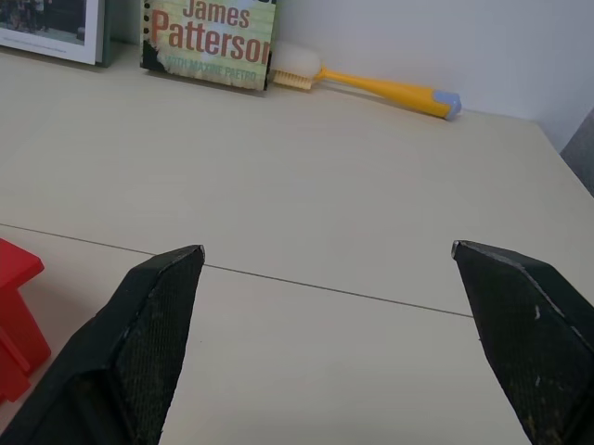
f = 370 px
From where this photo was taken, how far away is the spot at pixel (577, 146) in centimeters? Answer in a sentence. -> I'd estimate 58.2cm.
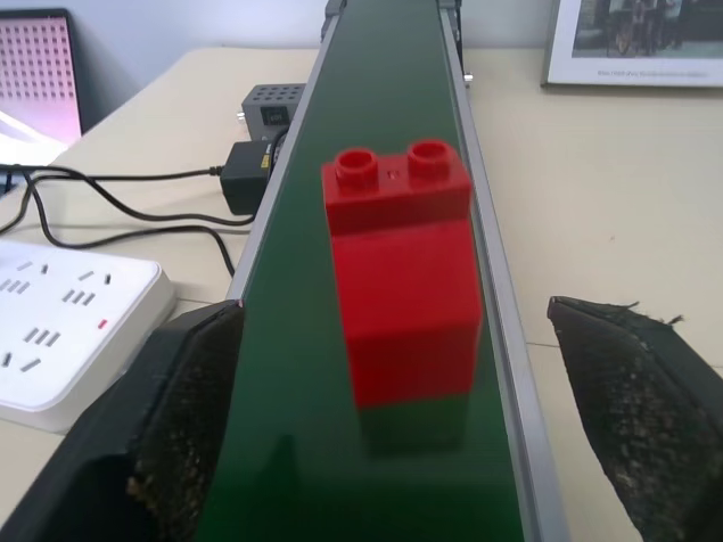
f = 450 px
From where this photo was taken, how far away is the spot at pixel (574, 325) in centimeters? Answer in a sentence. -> I'd estimate 9.0cm.
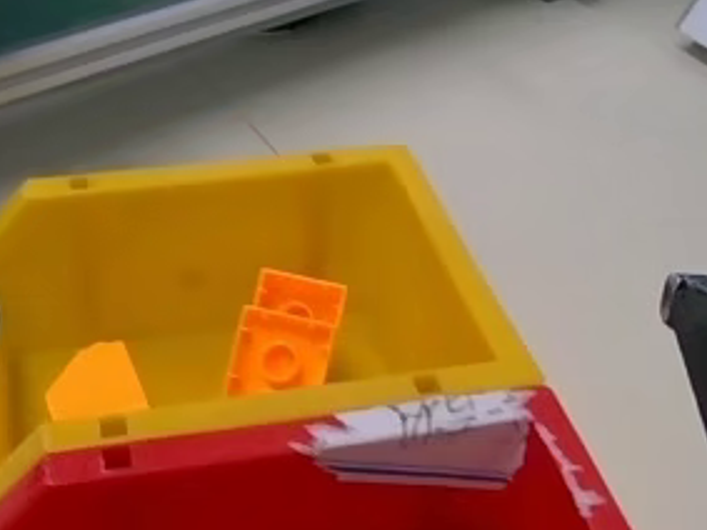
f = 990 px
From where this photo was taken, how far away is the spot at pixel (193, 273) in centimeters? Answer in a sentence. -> I'd estimate 36.6cm.
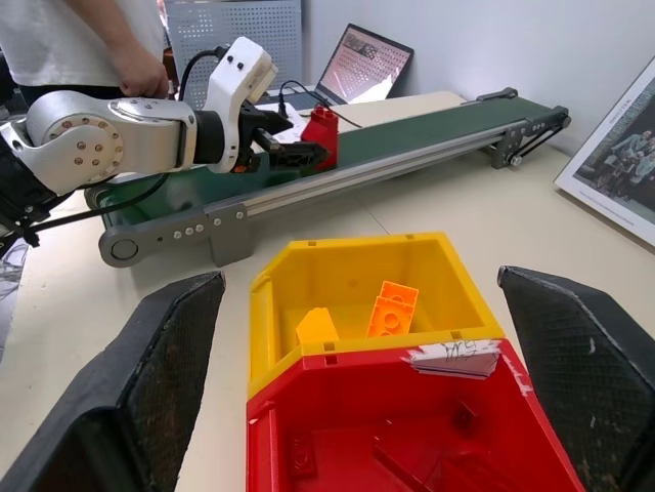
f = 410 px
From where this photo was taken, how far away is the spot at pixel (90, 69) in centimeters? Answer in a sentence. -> I'd estimate 83.6cm.
